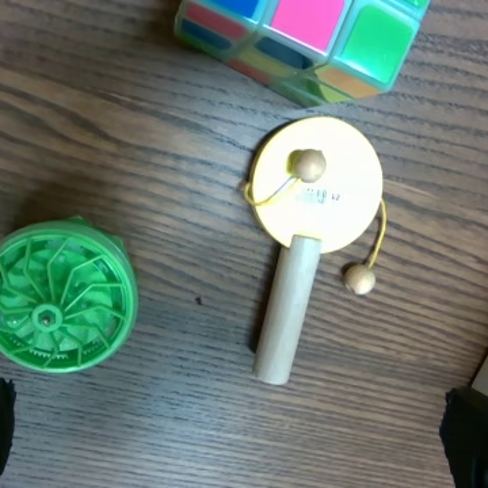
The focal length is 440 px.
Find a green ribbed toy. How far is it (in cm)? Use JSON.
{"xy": [56, 296], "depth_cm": 14.1}
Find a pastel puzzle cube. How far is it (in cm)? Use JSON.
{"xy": [320, 48], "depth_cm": 10.4}
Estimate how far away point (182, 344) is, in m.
0.179
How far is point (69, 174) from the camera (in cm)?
15.6
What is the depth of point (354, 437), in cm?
20.3
